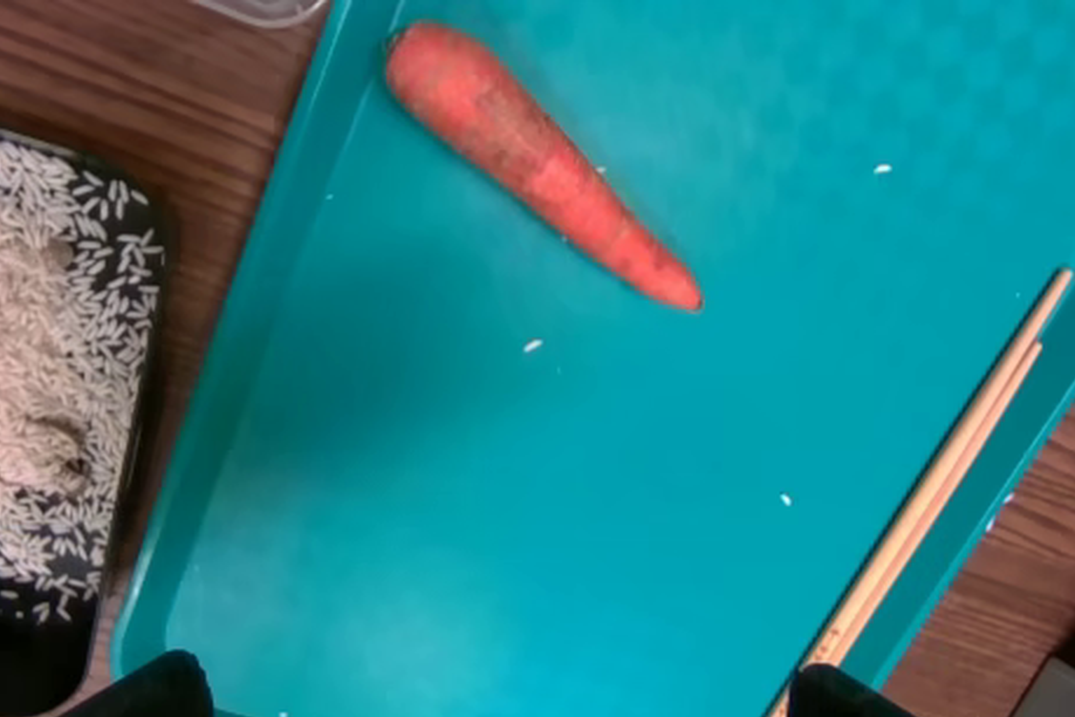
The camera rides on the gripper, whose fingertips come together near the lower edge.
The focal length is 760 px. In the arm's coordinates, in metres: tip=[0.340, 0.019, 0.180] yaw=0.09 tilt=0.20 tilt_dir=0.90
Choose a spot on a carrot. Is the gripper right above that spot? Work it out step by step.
Carrot: at (448, 78)
Where the gripper would land: (426, 360)
Offset right in the image: about 0.006 m
Offset up in the image: about 0.089 m
Image right, in the arm's axes = (cos(yaw), sin(yaw)) = (cos(0.09), sin(0.09)) = (0.996, 0.090)
Image up, in the arm's axes = (-sin(yaw), cos(yaw)) = (-0.090, 0.996)
Move = offset right * image right + offset up * image up = 0.006 * (0.996, 0.090) + 0.089 * (-0.090, 0.996) = (-0.002, 0.089) m
New position = tip + move = (0.340, 0.019) + (-0.002, 0.089) = (0.338, 0.108) m
Length of the move = sqrt((-0.002)^2 + 0.089^2) = 0.089 m
Lined up (within 0.02 m)? 0.089 >= 0.02, so no
